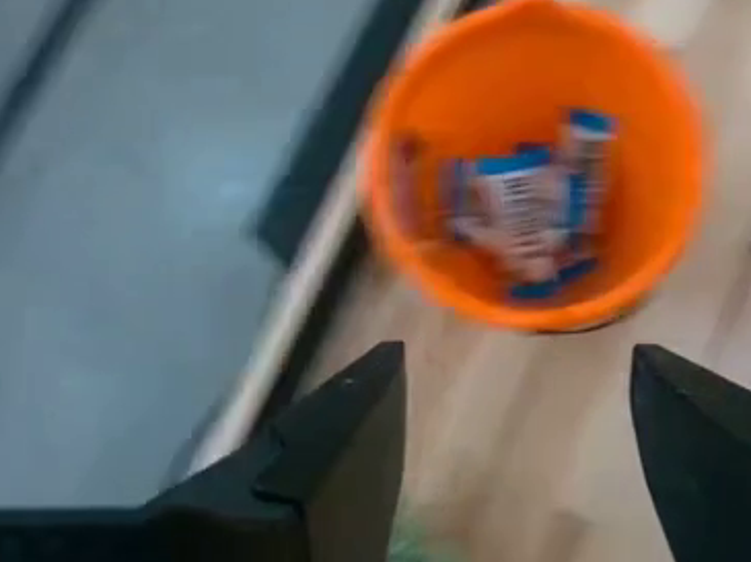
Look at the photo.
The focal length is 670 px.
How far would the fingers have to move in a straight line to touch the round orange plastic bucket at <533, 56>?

Approximately 29.8 cm.

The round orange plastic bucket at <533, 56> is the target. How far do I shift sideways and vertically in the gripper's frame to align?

3.0 cm to the right and 3.3 cm up.

